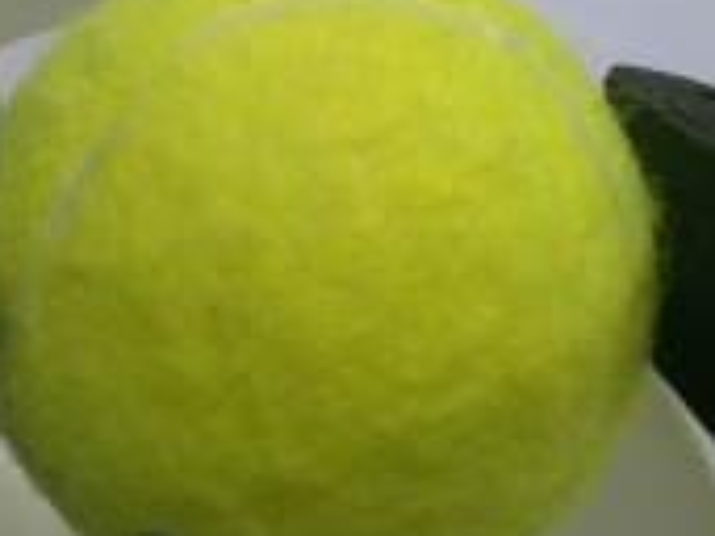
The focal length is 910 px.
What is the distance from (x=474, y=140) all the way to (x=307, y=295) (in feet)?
0.050

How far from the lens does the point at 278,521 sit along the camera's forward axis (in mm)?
63

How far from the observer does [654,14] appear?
25.4 centimetres

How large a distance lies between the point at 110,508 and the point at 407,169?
0.033m

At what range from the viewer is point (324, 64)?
0.060 metres

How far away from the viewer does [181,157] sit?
0.193 ft

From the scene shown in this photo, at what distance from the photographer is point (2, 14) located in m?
0.135

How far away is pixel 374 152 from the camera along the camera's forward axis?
0.191ft

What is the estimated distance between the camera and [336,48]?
6.1 cm

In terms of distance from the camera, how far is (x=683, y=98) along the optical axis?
102 millimetres

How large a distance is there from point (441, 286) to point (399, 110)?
1.2 cm

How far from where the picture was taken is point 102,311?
60 millimetres

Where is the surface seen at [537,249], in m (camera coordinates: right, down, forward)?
(0.012, -0.001, 0.063)

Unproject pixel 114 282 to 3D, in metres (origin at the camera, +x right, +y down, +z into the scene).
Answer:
(-0.016, 0.001, 0.060)

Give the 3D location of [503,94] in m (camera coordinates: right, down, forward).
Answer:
(0.010, -0.012, 0.064)
